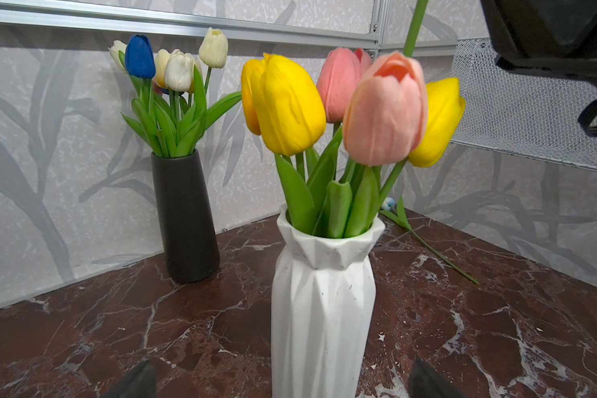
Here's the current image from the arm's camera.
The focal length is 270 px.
Left or right of the claw is the flower at <385, 116>? Reply in plain English.
The answer is right.

how much further does the gripper need to advance to be level with the white vase at <324, 288>
Reply in plain English.
That'd be 3.0 inches.

Would the tool's pointing direction hit within 2 inches of the white vase at <324, 288>? Write 1 for yes and 0 for no.
1

What is the lateral distance, with direction, from the gripper tips to the black vase at <191, 248>? Reply in plain English.
About 5.9 inches left.

